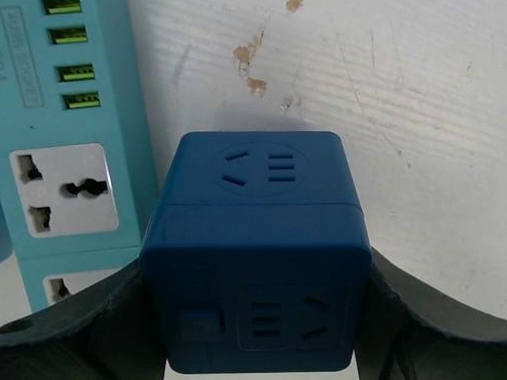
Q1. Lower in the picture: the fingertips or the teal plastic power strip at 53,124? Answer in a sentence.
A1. The fingertips are lower in the picture.

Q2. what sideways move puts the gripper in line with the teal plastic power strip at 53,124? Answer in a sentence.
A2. My estimate is 0.075 m left.

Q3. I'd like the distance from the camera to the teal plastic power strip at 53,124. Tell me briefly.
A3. About 0.139 m.

